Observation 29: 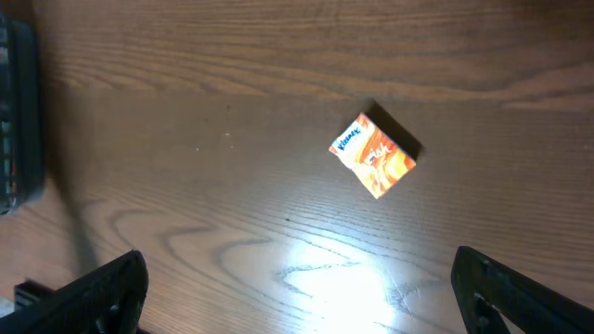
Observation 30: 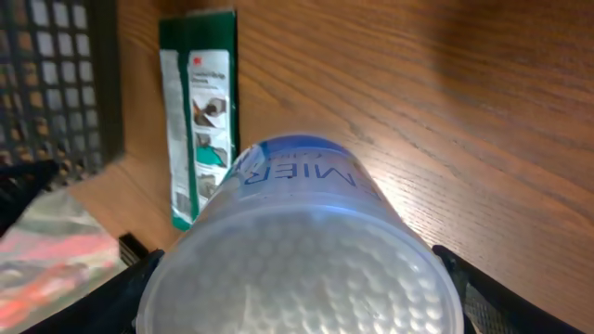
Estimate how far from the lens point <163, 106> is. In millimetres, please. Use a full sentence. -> The range from the camera to point <163, 106> is 432 millimeters.
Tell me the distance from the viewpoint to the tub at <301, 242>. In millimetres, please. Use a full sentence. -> As far as I can tell, the tub at <301, 242> is 76 millimeters from the camera.
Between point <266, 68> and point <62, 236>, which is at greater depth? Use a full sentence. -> Checking point <266, 68> against point <62, 236>, the farther from the camera turns out to be point <62, 236>.
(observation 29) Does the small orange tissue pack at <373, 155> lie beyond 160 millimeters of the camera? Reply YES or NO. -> YES
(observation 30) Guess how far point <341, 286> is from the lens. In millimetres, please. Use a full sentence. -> The estimated depth of point <341, 286> from the camera is 77 millimeters.
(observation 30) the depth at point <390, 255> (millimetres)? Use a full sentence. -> Seen from the camera, point <390, 255> lies at a depth of 74 millimeters.
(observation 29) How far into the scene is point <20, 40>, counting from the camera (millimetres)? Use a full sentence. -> The z-distance from the camera to point <20, 40> is 495 millimeters.
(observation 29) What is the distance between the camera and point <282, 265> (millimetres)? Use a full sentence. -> The distance from the camera to point <282, 265> is 376 millimeters.
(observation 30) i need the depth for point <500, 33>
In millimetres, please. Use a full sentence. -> Looking through the camera, point <500, 33> is about 196 millimeters away.
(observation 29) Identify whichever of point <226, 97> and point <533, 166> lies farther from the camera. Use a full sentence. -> Measured from the camera, the farther of point <226, 97> and point <533, 166> is point <226, 97>.
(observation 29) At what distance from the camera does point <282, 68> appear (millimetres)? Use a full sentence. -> From where the picture was taken, point <282, 68> is about 357 millimeters away.
